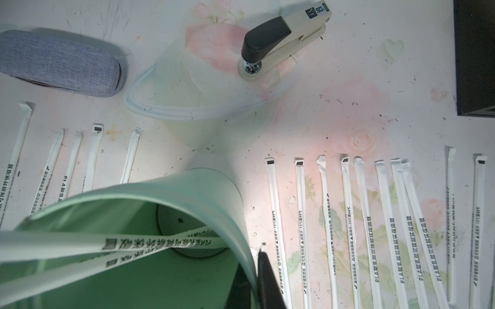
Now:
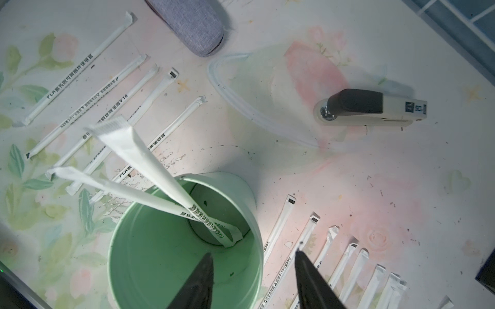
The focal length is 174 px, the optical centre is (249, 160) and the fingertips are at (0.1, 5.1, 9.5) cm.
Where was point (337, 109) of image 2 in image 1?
[253, 55]
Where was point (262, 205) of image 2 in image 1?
[248, 184]
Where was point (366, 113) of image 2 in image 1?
[277, 41]
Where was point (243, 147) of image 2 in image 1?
[200, 147]
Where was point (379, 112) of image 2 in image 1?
[287, 33]
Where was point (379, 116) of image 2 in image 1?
[292, 37]
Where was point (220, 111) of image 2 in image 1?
[160, 130]
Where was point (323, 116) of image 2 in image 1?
[251, 72]
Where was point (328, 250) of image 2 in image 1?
[327, 180]
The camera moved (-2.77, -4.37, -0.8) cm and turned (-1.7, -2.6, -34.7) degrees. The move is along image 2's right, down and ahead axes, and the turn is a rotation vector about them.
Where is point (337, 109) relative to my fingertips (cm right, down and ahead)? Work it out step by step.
Match in image 1: (253, 55)
Lens distortion: small
With the camera's turn undone = (253, 55) rotated by (1.7, 2.6, 34.7) degrees = (323, 71)
Shift in y = 71 - 109 = -38 px
Pixels from centre = 71 - 160 = -89 px
Depth = (focal length · move down - pixels from centre · move ahead) / shift = (174 · (-4.37) - (-89) · (-0.8)) / (-38) = (-760.38 - 71.2) / (-38) = -831.58 / (-38) = 21.9 cm
Right of the camera ≈ 11.1 cm
Down from the camera ≈ -6.0 cm
Offset = (right, down, depth) - fingertips = (11.1, -6.0, 21.9) - (0.1, 5.1, 9.5) = (11.0, -11.1, 12.4) cm
Between the fingers? no
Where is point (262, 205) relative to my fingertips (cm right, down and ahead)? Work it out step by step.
Match in image 1: (248, 184)
Lens distortion: small
With the camera's turn undone = (248, 184) rotated by (1.7, 2.6, 34.7) degrees = (243, 177)
Shift in y = 177 - 205 = -28 px
Pixels from centre = 177 - 160 = 17 px
Depth = (focal length · move down - pixels from centre · move ahead) / shift = (174 · (-4.37) - 17 · (-0.8)) / (-28) = (-760.38 - (-13.6)) / (-28) = -746.78 / (-28) = 26.7 cm
Right of the camera ≈ 2.0 cm
Down from the camera ≈ 6.4 cm
Offset = (right, down, depth) - fingertips = (2.0, 6.4, 26.7) - (0.1, 5.1, 9.5) = (1.9, 1.3, 17.2) cm
Between the fingers? no
